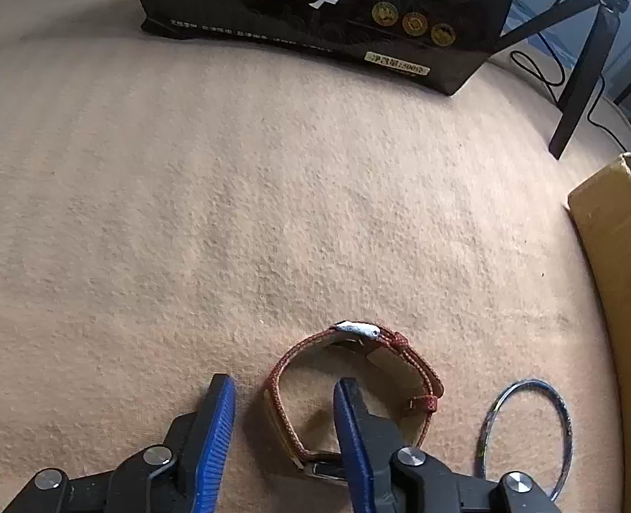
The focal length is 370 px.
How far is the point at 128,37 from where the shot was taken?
0.192 metres

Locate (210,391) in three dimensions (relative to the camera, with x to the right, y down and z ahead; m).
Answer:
(-0.032, 0.041, 0.103)

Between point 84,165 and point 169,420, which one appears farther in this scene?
point 84,165

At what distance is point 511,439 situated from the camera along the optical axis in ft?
0.449

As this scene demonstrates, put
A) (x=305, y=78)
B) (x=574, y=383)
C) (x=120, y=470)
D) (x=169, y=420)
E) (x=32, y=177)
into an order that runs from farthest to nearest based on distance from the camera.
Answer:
(x=305, y=78) > (x=574, y=383) > (x=32, y=177) > (x=169, y=420) > (x=120, y=470)

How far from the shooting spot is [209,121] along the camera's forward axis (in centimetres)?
17.1

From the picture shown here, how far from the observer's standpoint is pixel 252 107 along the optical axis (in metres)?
0.183

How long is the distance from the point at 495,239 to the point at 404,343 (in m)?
0.102

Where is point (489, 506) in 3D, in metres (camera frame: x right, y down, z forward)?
(0.041, 0.054, 0.062)

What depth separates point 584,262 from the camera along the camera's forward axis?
209mm

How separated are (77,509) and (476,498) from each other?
8.9 centimetres

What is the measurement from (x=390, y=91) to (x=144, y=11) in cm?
17.7

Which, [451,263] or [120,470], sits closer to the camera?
[120,470]

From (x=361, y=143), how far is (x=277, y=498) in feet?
0.560

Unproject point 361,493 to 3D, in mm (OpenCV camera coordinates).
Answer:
(11, 52, 69)

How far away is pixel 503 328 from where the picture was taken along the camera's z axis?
6.38 inches

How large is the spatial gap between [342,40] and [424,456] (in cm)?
23.1

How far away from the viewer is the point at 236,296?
0.135 m

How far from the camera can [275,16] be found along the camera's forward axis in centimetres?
19.6

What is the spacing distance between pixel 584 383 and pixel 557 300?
52 millimetres

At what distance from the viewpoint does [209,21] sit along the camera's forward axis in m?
0.197

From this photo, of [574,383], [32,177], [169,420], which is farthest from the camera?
[574,383]

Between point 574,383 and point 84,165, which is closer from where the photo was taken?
point 84,165
